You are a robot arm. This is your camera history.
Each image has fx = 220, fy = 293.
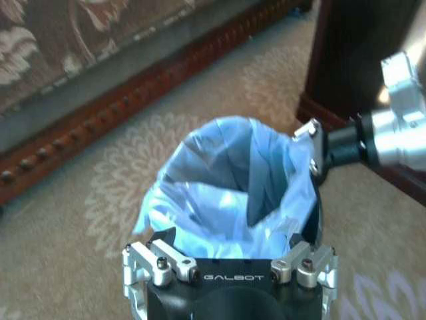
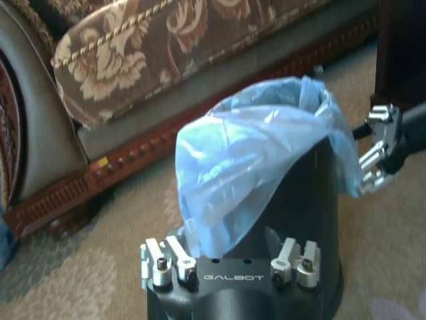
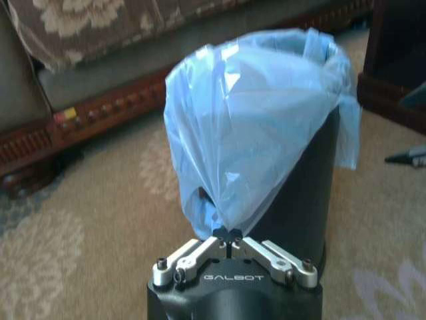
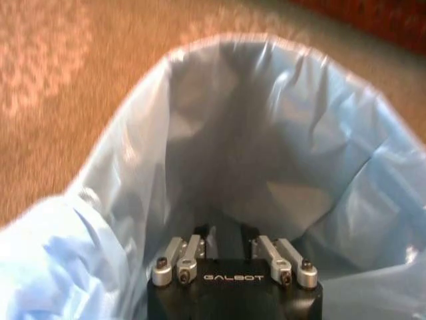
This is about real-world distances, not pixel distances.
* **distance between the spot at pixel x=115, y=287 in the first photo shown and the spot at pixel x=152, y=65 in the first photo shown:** 49.0 cm.
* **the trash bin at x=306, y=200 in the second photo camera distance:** 28.2 cm.
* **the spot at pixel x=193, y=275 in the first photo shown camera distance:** 12.2 cm.
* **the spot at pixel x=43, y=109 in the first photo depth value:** 53.3 cm.
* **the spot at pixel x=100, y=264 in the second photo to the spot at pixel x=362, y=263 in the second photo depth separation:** 21.8 cm.
